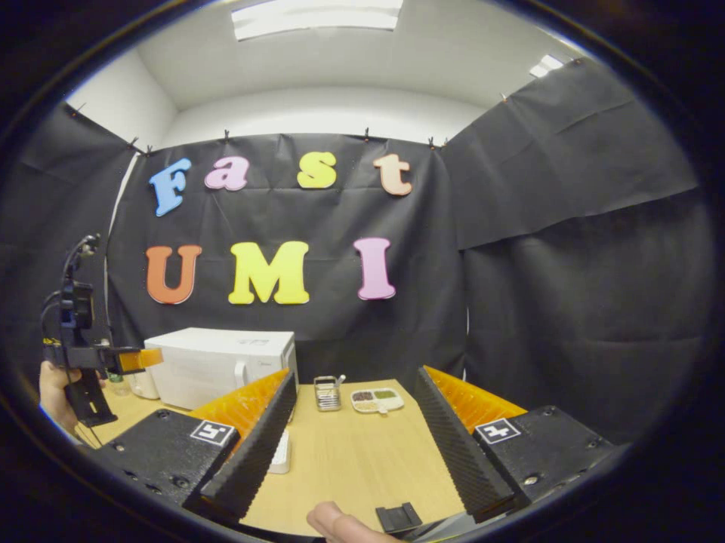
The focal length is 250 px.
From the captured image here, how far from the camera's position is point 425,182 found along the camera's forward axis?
1138mm

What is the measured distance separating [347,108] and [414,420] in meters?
1.942

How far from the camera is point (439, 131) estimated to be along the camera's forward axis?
1.438 metres

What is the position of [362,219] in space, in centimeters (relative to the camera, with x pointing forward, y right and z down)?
(109.2, 0.0, -27.5)

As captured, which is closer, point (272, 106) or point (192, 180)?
point (192, 180)

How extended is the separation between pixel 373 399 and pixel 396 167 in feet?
3.913

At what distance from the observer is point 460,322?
1.057 meters

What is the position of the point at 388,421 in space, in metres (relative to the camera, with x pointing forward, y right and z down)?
(0.546, 0.080, 0.472)

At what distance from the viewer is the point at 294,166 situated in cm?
108.7

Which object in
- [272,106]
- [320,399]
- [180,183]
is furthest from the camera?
[272,106]

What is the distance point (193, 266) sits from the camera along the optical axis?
0.913 m

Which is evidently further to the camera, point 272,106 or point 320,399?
point 272,106

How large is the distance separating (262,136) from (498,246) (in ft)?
4.381

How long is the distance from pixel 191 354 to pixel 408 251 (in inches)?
38.33

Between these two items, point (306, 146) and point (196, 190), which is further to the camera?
point (306, 146)

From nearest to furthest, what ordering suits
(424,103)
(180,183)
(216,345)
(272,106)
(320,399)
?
1. (216,345)
2. (320,399)
3. (180,183)
4. (272,106)
5. (424,103)

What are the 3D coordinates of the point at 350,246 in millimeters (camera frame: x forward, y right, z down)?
(1071, -55, -124)

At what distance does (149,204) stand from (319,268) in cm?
99.8

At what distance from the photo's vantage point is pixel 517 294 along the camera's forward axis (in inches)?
30.22

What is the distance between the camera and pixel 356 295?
1.028 metres

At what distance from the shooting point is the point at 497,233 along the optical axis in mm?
861

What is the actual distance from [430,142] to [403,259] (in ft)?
2.763

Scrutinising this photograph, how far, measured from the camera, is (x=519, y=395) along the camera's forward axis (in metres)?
0.656
